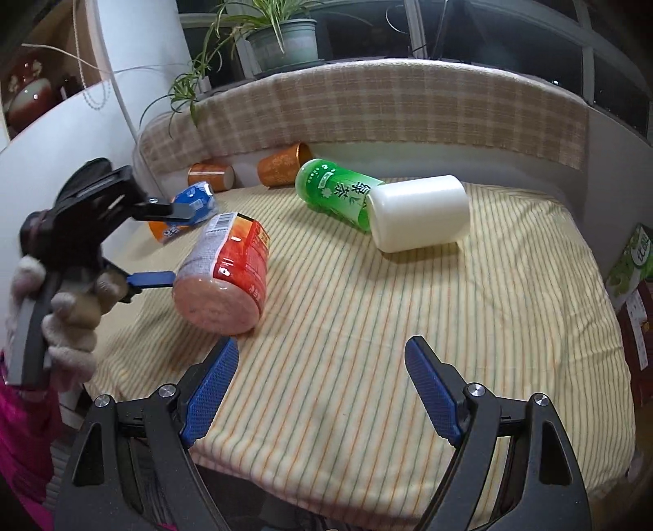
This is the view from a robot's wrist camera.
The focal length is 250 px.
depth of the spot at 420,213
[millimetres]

215 mm

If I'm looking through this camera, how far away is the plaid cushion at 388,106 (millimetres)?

302 mm

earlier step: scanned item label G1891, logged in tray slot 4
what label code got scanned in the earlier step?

G1891

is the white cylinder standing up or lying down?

lying on its side

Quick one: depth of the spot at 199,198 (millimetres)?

360 mm

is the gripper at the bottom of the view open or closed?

it's open, with its two jaws spread wide apart.

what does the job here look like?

someone is using hand-held grippers to handle the containers lying on the striped cloth.

